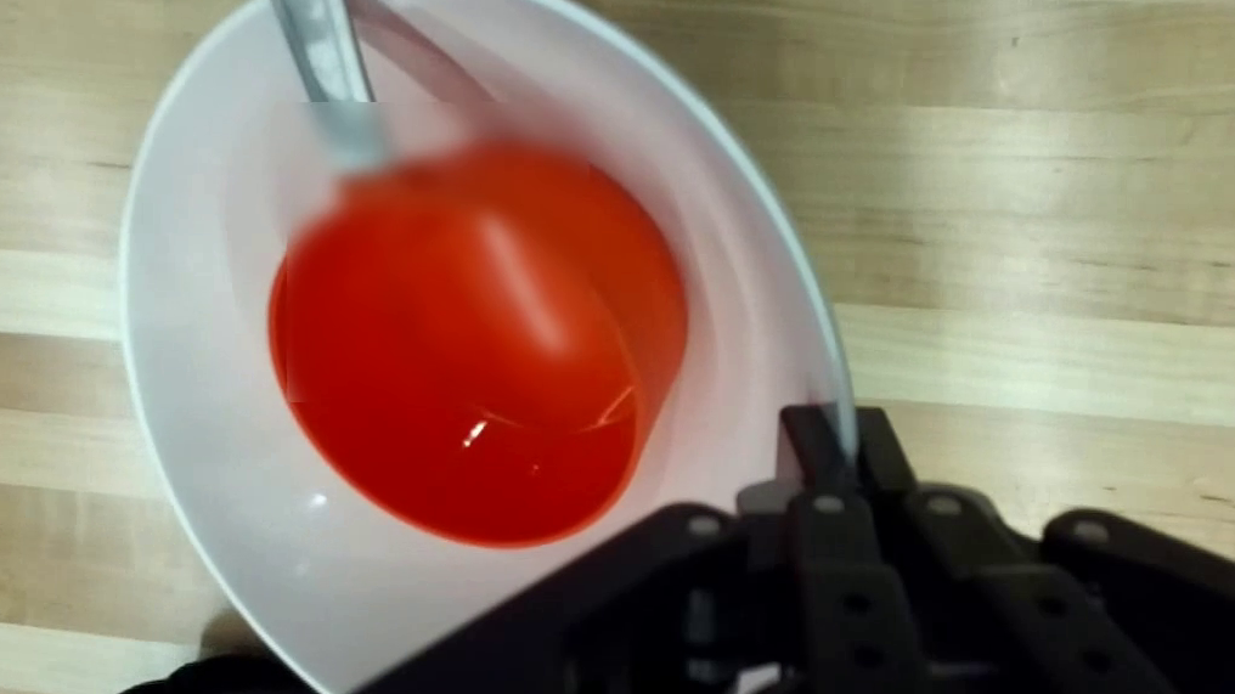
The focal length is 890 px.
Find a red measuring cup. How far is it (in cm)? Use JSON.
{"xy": [472, 355], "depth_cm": 23.3}
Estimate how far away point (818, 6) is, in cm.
22.7
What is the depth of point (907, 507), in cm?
13.3
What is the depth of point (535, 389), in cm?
23.7
